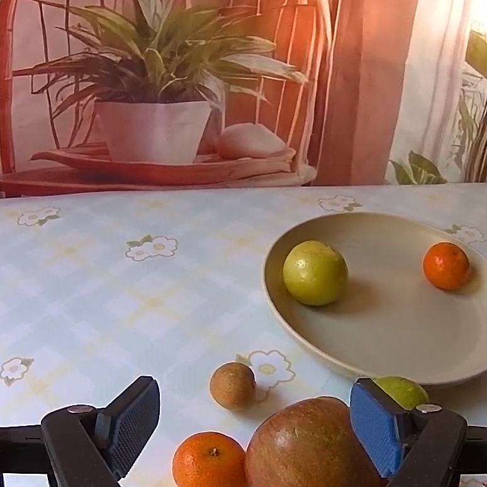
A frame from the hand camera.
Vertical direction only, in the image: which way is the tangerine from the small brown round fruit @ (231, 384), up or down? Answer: down
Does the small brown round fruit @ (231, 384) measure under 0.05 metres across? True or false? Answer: true
